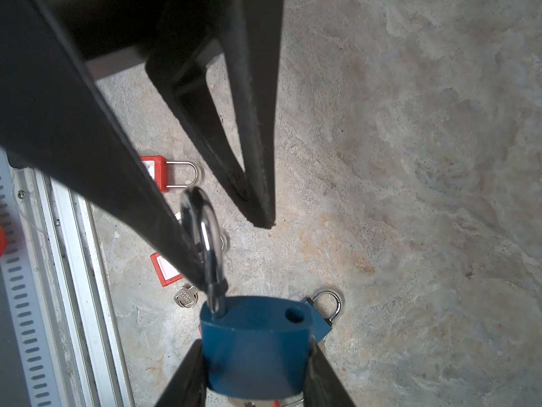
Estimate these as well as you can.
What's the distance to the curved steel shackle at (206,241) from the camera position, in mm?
63 mm or so.
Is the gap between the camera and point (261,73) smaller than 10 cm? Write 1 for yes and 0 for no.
1
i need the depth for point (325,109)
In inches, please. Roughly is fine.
12 in from the camera.
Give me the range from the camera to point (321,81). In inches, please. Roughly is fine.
Around 12 in.
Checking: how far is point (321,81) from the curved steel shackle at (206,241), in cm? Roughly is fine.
My estimate is 29 cm.
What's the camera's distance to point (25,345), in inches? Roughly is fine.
Approximately 10 in.
